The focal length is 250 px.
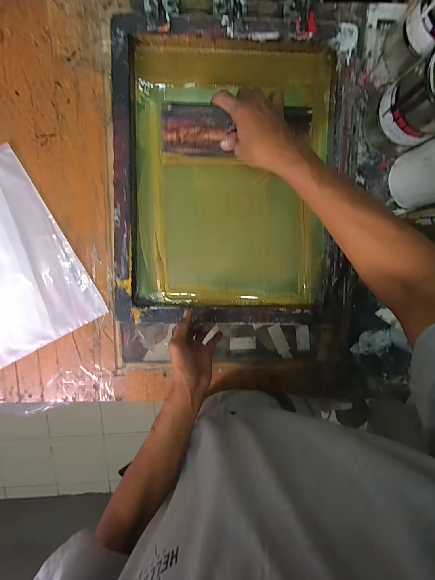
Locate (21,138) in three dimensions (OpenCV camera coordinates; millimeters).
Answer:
(-365, -282, 464)

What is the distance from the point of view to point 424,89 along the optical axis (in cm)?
34.1

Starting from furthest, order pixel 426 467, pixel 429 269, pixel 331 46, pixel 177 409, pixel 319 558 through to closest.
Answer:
pixel 331 46
pixel 177 409
pixel 429 269
pixel 426 467
pixel 319 558

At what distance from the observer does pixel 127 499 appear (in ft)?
1.087

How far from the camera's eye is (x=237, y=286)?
1.551 ft

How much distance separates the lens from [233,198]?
46.1cm

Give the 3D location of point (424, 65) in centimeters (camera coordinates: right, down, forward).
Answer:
(28.1, -30.4, 33.8)

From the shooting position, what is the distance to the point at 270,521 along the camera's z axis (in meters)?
0.184

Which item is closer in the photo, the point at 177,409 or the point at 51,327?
the point at 177,409

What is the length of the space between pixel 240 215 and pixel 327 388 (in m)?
0.405

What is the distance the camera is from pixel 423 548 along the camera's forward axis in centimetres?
14.4

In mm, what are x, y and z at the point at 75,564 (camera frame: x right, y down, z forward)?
(-154, 298, 270)

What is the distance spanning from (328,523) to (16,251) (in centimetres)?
61.6

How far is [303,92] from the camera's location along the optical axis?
0.454 metres

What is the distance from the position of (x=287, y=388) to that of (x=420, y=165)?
0.475 meters

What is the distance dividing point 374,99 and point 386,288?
397 millimetres

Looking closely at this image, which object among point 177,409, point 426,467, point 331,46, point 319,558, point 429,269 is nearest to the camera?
point 319,558

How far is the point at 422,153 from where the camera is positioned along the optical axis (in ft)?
1.362

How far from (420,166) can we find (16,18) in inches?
29.17

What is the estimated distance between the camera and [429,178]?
396mm

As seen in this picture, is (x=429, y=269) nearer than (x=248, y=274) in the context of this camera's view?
Yes

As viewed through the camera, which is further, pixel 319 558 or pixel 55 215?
pixel 55 215

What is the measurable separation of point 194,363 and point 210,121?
1.232 feet
